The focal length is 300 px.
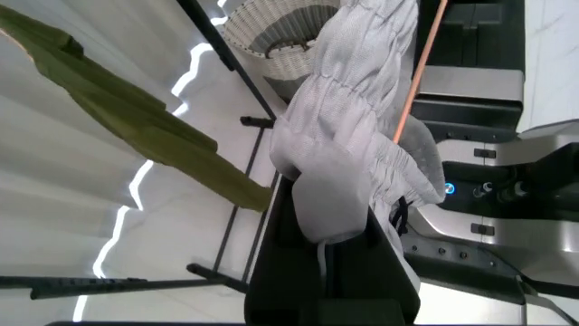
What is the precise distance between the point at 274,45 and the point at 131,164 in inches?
35.90

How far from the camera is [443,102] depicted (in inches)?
16.69

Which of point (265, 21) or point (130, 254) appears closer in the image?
point (265, 21)

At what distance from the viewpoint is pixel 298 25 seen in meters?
1.236

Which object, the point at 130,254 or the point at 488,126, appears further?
the point at 130,254

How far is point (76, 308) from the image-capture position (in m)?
1.342

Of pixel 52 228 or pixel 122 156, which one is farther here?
pixel 122 156

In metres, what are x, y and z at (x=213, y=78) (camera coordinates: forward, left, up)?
(1.650, 0.417, 0.489)

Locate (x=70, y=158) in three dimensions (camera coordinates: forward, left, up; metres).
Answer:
(1.183, 0.885, 0.029)

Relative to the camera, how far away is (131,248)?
4.581 feet

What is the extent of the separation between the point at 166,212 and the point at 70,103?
0.604m

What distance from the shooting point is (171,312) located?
1225mm

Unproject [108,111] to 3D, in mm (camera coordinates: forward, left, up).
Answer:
(613, 377, 112)

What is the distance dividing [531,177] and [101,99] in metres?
0.714

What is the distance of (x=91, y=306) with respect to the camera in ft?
4.429

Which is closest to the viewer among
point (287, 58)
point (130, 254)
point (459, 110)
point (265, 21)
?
point (459, 110)

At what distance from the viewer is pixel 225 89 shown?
1.578 meters

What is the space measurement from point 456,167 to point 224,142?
3.885 ft

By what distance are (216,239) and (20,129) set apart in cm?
81.1

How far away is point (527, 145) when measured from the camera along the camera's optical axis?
1.150ft

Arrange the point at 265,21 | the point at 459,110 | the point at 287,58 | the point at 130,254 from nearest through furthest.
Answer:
the point at 459,110, the point at 287,58, the point at 265,21, the point at 130,254

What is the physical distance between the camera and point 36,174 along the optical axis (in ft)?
3.551

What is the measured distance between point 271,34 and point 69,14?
0.760m
